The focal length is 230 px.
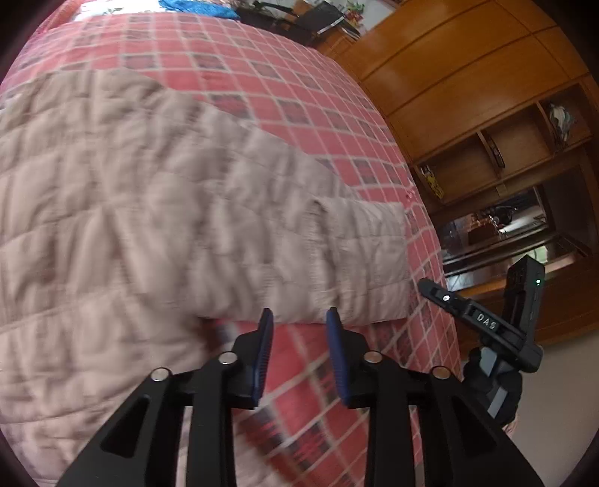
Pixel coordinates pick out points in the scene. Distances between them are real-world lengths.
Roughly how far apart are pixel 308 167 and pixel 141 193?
0.170 meters

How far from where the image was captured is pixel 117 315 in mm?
102

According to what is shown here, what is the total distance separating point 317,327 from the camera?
18.9cm

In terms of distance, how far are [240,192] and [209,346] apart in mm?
117

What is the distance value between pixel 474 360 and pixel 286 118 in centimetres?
35.3

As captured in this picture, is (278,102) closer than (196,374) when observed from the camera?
No

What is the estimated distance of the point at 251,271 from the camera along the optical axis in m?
0.159

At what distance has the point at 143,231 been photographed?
0.125m

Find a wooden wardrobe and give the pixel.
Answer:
(449, 56)

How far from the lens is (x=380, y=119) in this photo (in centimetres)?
47.9

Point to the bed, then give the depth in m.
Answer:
(299,97), 0.302 m

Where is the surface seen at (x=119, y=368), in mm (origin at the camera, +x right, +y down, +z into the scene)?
(-103, 65, 92)

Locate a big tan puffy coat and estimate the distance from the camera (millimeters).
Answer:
(130,209), 124 millimeters

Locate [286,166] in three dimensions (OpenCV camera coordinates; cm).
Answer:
(-1.2, -8.8, 22.0)

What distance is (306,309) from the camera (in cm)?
17.6

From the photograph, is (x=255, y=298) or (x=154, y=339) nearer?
(x=154, y=339)

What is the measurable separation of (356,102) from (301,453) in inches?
23.75

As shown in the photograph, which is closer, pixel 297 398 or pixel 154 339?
pixel 154 339

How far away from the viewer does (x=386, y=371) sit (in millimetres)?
67

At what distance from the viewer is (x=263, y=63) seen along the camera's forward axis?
0.291m
